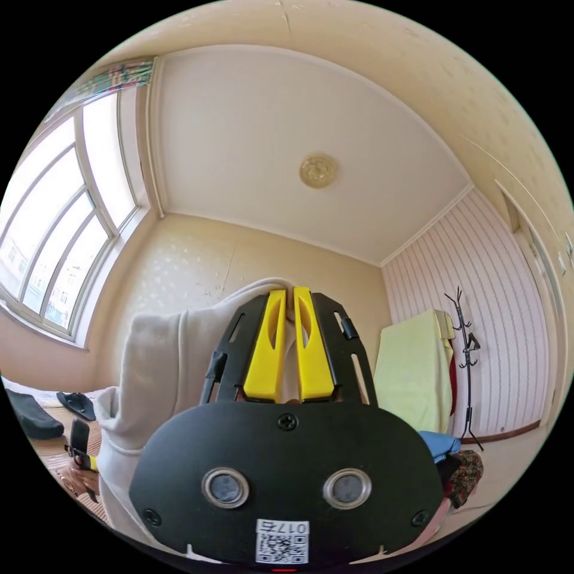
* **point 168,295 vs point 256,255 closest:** point 168,295
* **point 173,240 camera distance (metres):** 2.10
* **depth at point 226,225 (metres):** 2.39
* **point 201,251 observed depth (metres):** 2.14
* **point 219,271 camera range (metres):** 2.09
